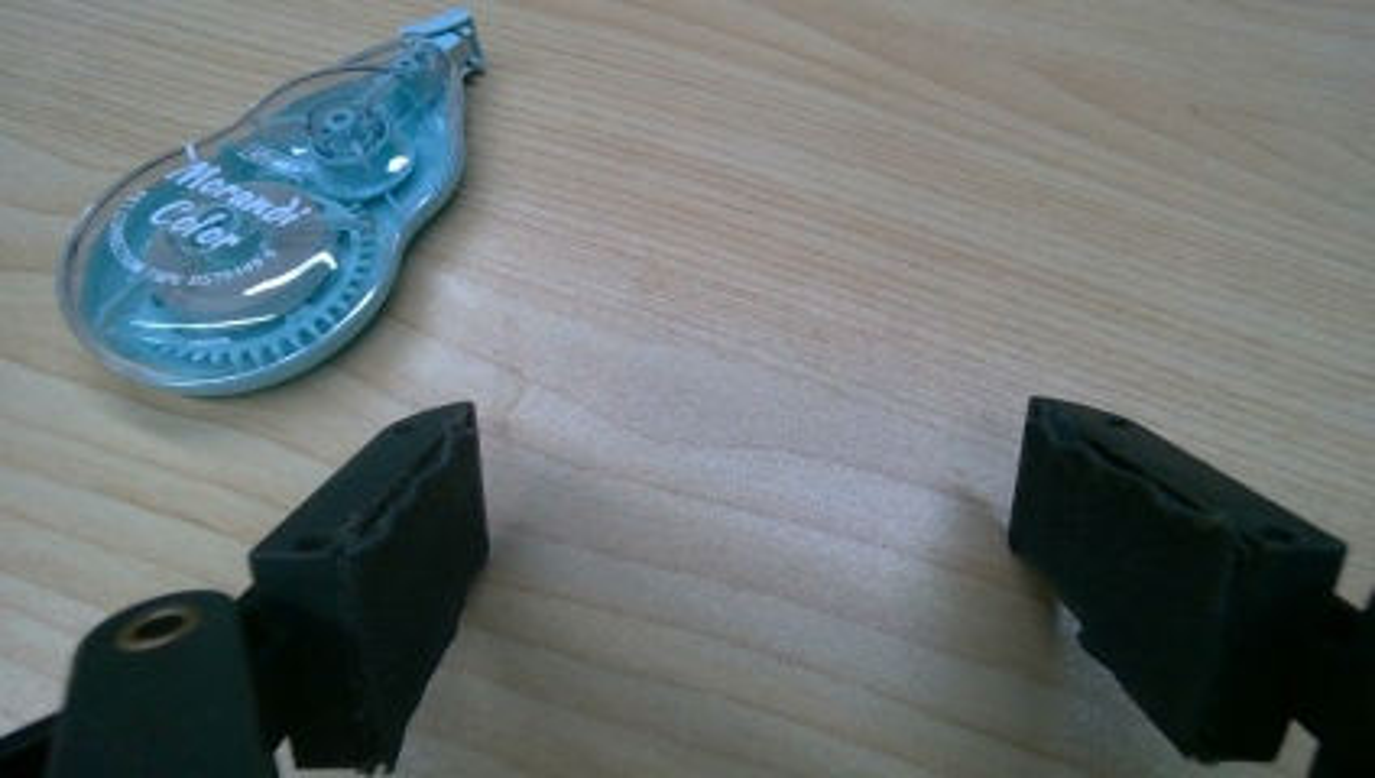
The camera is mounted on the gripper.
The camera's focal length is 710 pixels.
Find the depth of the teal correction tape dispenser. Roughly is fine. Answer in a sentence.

The teal correction tape dispenser is at a depth of 113 mm.

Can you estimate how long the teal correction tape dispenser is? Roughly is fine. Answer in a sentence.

Lengthwise, the teal correction tape dispenser comes in at around 71 mm.

